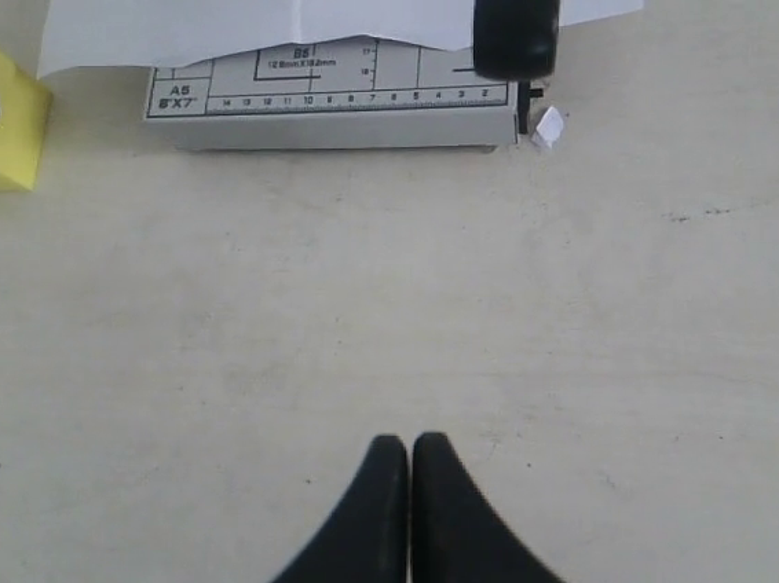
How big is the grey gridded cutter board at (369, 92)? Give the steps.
True size ≈ 17.6 cm
Edges: (149, 96), (516, 91)
Size in pixels = √((516 - 149)² + (96 - 91)²) = 367 px
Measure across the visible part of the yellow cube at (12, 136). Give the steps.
True size ≈ 6.7 cm
Edges: (12, 61), (12, 189)
Size in pixels = 189 - 61 = 128 px
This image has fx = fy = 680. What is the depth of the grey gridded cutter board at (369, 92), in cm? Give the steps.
Distance from the camera = focal length · true size / size in pixels = 680 · 17.6 / 367 = 32.6 cm
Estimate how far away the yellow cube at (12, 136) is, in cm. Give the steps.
Distance from the camera = focal length · true size / size in pixels = 680 · 6.7 / 128 = 35.6 cm
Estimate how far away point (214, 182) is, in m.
0.356
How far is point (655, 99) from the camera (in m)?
0.319
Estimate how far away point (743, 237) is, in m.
0.295
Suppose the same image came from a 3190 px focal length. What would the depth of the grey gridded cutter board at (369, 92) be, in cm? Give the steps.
Distance from the camera = focal length · true size / size in pixels = 3190 · 17.6 / 367 = 153.0 cm
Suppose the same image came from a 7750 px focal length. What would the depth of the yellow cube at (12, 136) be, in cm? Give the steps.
Distance from the camera = focal length · true size / size in pixels = 7750 · 6.7 / 128 = 405.7 cm
